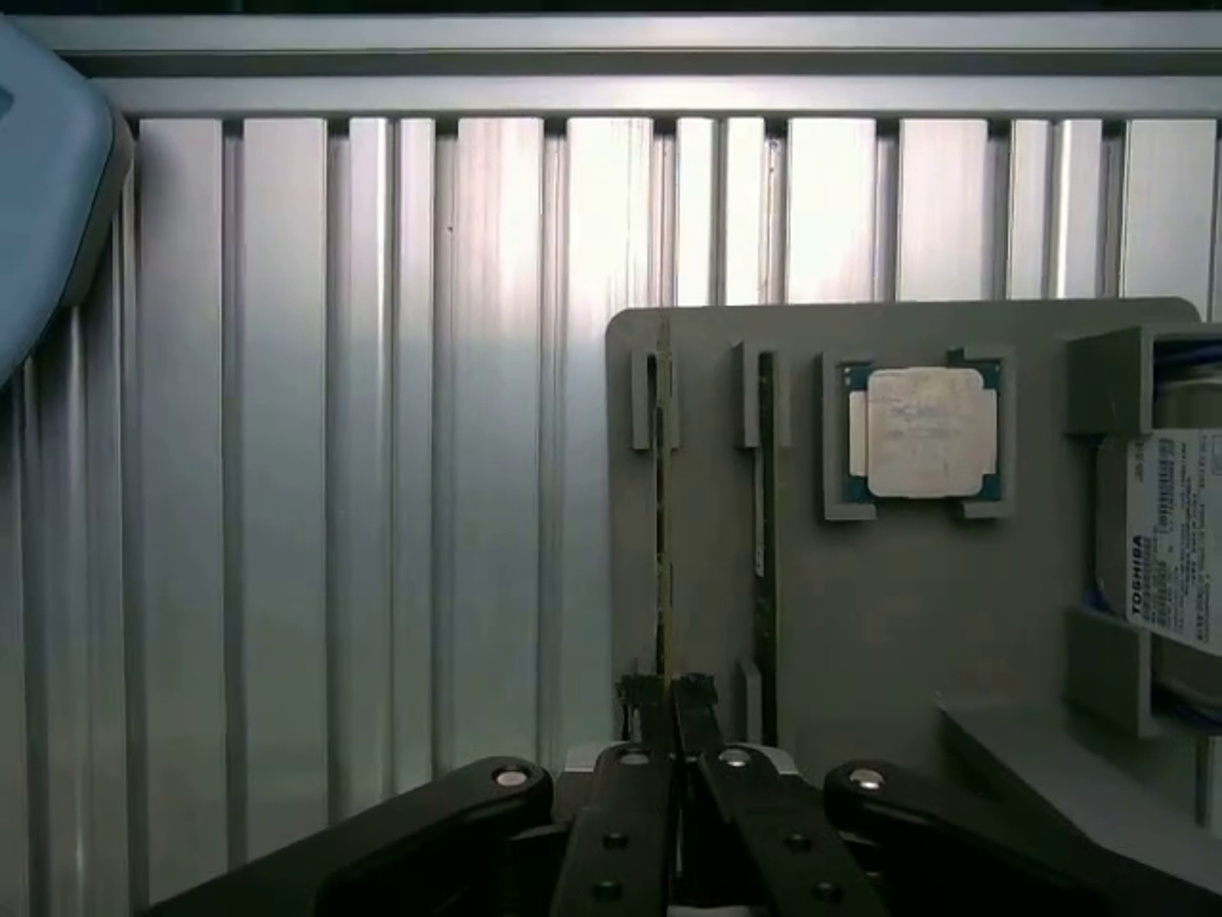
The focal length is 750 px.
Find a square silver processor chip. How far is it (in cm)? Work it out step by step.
Position in the image: (927, 432)
Opposite edges: (930, 367), (930, 497)
Span in pixels = 497 - 367 = 130 px
Physical span ≈ 4.3 cm
Distance = focal length · physical span / span in pixels = 750 · 4.3 / 130 = 24.8 cm
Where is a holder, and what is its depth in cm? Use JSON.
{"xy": [879, 629], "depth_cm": 26.5}
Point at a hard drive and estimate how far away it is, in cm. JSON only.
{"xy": [1167, 545], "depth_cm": 22.0}
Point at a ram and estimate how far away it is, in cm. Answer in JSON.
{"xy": [665, 516], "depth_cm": 26.5}
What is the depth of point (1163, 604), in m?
0.222
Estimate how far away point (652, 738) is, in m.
0.119
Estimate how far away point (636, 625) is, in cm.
27.0
